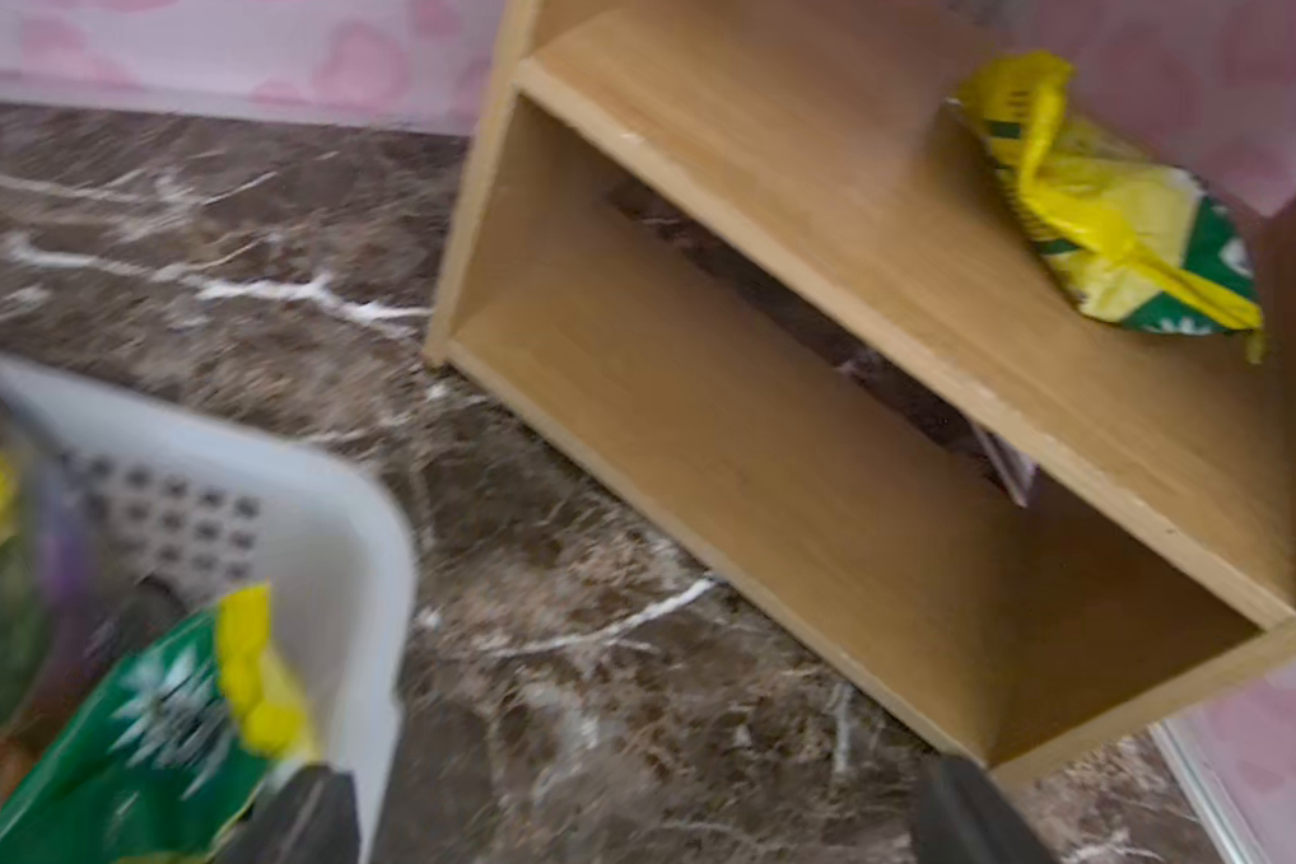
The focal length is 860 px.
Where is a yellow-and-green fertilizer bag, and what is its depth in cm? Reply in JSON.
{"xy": [1129, 229], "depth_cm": 30.7}
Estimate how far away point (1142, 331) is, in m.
0.334
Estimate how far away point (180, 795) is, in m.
0.170
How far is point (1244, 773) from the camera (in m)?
0.479
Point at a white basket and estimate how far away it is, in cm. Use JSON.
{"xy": [229, 504], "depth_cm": 25.8}
